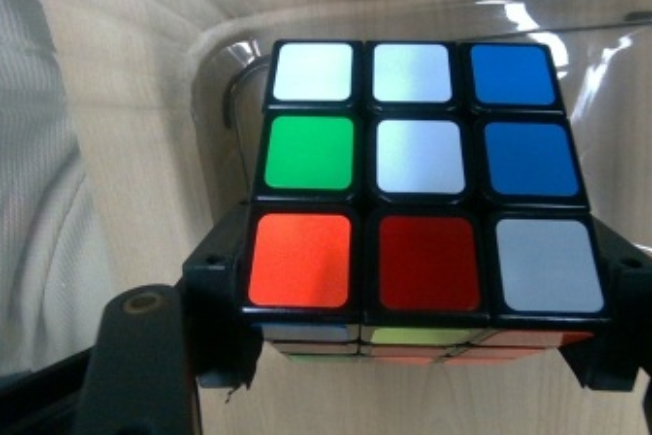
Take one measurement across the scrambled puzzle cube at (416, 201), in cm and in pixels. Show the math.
True size ≈ 5.9 cm
Edges: (251, 201), (588, 201)
Size in pixels = 588 - 251 = 337 px
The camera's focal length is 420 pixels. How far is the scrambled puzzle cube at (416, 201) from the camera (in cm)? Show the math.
Depth = focal length · true size / size in pixels = 420 · 5.9 / 337 = 7.4 cm
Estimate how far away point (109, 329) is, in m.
0.061
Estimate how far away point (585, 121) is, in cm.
15.9
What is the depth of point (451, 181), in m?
0.075
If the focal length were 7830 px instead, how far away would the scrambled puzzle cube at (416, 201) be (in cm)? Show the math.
Depth = focal length · true size / size in pixels = 7830 · 5.9 / 337 = 137.1 cm
